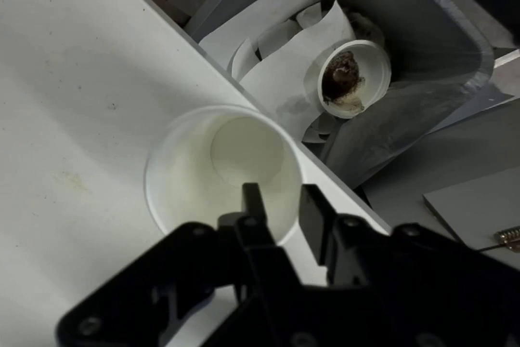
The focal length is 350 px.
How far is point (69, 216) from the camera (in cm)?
35.7
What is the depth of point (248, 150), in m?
0.291
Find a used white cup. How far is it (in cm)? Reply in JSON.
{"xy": [225, 148], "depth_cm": 29.5}
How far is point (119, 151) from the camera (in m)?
0.326
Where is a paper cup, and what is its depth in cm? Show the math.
Location: (371, 57)
Opposite edges: (320, 101), (386, 53)
Size in pixels = √((386 − 320)² + (101 − 53)²) = 82 px
Physical size ≈ 15.8 cm
Depth = focal length × physical size ÷ size in pixels = 350 × 15.8 ÷ 82 = 67.4 cm
